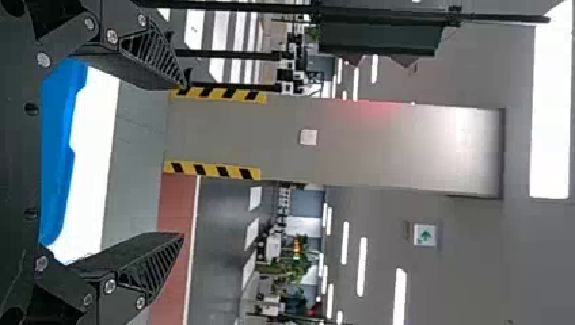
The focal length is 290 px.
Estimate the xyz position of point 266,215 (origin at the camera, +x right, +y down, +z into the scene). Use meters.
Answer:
(-0.544, 1.385, 7.383)

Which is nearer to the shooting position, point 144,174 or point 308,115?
point 144,174

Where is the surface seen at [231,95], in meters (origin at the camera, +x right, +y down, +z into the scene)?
(-0.448, -0.517, 2.310)

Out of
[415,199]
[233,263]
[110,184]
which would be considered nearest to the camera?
[110,184]

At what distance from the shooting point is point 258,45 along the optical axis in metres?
5.439

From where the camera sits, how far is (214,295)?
383.5 centimetres

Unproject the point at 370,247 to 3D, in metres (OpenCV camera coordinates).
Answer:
(1.478, 1.545, 5.236)

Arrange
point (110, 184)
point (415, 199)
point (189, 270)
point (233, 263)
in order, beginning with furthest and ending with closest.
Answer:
point (233, 263)
point (415, 199)
point (189, 270)
point (110, 184)

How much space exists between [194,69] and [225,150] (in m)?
0.976

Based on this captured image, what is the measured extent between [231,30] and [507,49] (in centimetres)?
298.8

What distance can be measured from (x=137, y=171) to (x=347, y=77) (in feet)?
20.957

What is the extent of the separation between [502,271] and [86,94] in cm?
268.1

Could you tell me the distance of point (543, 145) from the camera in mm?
1850

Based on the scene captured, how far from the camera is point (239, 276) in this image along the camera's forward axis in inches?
201.88

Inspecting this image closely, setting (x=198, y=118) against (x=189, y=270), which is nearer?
(x=198, y=118)

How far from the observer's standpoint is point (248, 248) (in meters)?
5.660

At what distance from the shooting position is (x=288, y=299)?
280.05 inches

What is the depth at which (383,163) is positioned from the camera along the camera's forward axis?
7.329 feet

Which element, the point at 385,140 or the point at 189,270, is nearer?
the point at 385,140

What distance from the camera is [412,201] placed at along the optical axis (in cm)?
373.9

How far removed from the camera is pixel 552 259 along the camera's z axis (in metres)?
1.749

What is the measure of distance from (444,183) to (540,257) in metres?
0.709

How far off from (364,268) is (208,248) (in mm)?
3187
